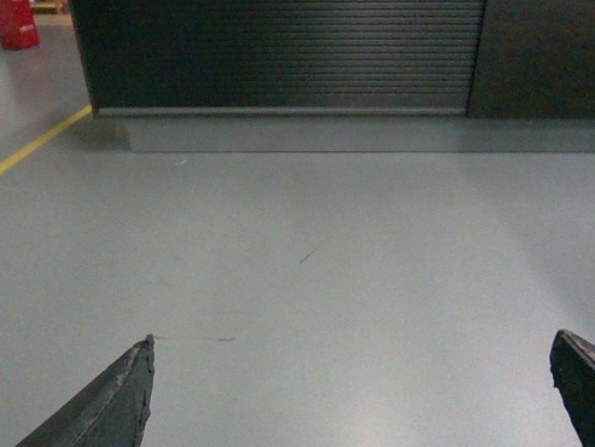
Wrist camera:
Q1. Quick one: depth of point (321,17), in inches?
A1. Its depth is about 61.3 inches.

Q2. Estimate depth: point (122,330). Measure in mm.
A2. I'd say 986 millimeters.

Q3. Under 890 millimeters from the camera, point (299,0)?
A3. no

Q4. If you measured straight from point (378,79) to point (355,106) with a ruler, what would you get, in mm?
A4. Estimated: 117 millimeters.

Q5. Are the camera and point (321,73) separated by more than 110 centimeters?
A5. yes

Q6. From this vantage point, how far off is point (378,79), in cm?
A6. The depth is 163.3 centimeters.

